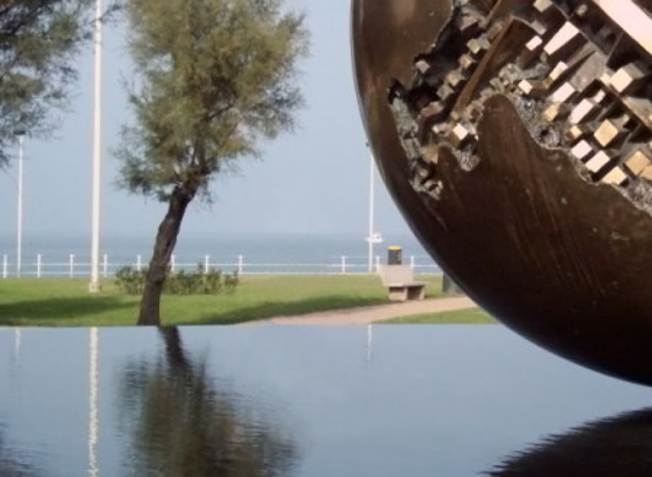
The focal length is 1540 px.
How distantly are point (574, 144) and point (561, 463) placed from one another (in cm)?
160

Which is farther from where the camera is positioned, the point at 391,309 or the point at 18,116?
the point at 391,309

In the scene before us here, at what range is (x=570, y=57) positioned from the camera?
24.9 ft

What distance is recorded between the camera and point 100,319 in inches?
1163

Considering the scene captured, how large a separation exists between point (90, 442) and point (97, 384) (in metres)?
2.65

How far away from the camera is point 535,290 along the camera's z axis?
7.85 meters

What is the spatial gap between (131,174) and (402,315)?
6749mm

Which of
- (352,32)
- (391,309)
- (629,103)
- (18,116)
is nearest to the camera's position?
(629,103)

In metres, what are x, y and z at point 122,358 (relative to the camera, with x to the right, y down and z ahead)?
(-1.67, 0.98, 12.73)

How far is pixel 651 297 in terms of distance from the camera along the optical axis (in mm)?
7500

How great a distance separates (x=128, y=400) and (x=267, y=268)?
39.5m

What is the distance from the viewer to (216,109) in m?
30.6

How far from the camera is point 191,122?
29.9m

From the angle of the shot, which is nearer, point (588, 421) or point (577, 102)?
point (577, 102)

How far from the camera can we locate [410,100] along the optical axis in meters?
8.33

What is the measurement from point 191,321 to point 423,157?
20.3 metres

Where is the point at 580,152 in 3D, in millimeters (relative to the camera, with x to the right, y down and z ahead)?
(1230, -413, 7388)

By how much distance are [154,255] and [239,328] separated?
13137 mm

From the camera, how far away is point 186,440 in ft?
27.7

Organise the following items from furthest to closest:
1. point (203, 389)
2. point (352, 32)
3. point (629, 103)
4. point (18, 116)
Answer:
point (18, 116) > point (203, 389) > point (352, 32) > point (629, 103)

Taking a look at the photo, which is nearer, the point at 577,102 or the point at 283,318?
the point at 577,102

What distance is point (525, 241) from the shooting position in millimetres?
7698

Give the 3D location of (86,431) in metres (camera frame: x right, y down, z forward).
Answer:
(-1.33, 1.07, 8.64)
